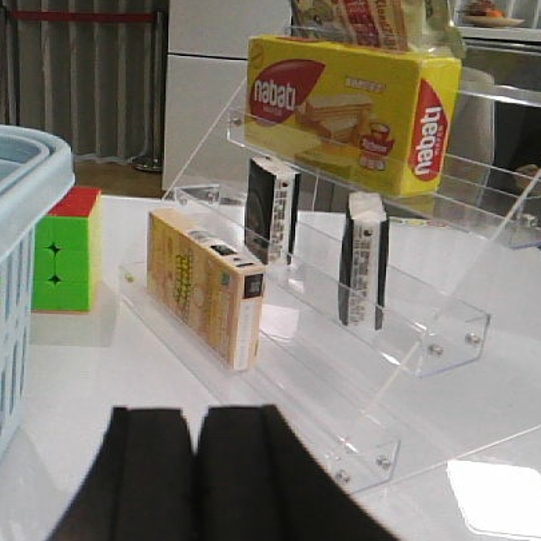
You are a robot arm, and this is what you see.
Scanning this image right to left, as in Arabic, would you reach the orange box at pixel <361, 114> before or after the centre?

Before.

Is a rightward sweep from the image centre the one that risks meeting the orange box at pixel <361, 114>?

Yes.

